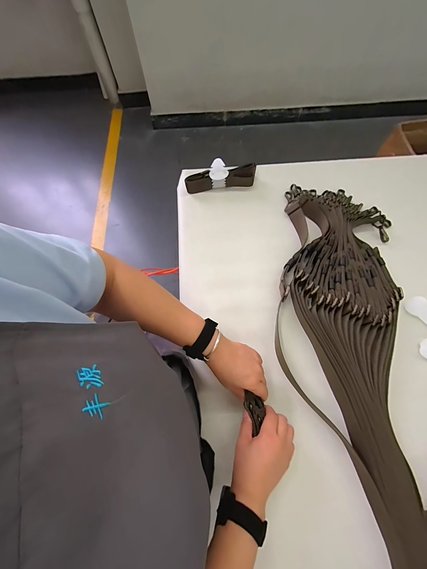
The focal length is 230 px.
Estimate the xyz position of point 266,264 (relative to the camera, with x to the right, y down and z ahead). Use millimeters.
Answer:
(130, -46, 572)

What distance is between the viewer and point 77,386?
0.154 metres

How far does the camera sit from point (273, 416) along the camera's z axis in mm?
368

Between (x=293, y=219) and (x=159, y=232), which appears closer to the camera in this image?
(x=293, y=219)

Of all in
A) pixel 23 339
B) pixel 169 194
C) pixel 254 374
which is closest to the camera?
pixel 23 339

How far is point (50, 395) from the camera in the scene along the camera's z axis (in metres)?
0.141

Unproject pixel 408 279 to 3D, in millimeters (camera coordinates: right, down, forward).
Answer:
(455, -10, 550)

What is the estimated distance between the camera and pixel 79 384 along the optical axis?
0.509 ft

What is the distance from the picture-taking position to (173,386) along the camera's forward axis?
0.245m

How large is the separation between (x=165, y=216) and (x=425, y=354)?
1698mm

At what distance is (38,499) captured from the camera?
0.385ft

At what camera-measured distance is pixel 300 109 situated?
193.4 centimetres

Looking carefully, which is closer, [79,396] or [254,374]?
[79,396]

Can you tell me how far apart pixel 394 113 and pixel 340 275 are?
2.064m

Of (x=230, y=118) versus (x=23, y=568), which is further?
(x=230, y=118)

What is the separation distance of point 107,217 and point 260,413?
172.2 cm

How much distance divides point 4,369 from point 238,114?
88.53 inches

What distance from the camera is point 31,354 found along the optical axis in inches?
5.82

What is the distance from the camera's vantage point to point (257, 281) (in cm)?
55.4

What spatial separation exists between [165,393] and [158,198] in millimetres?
1802

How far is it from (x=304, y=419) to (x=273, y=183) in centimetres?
59.9

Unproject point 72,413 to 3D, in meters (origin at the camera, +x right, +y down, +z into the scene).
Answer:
(-0.092, 0.085, 0.144)

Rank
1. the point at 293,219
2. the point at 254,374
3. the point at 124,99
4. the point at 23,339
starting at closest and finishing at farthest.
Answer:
the point at 23,339, the point at 254,374, the point at 293,219, the point at 124,99
